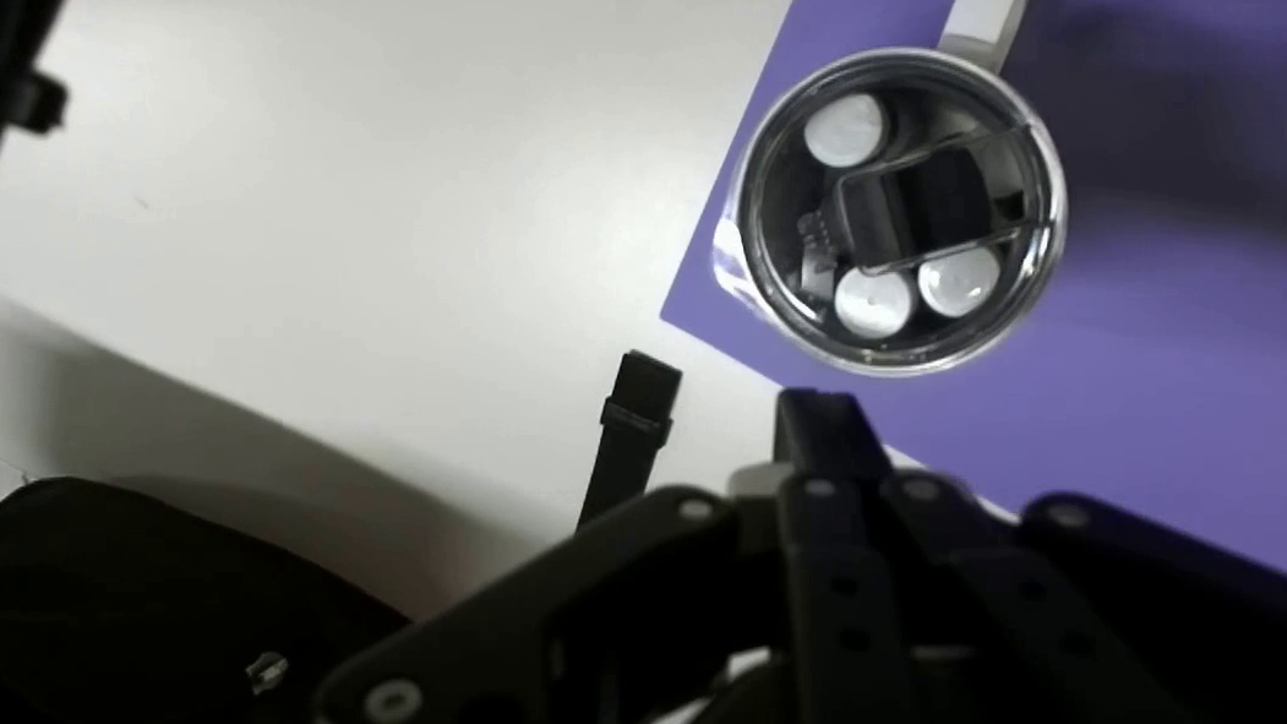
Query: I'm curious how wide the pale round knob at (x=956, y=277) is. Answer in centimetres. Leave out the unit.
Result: 1.8
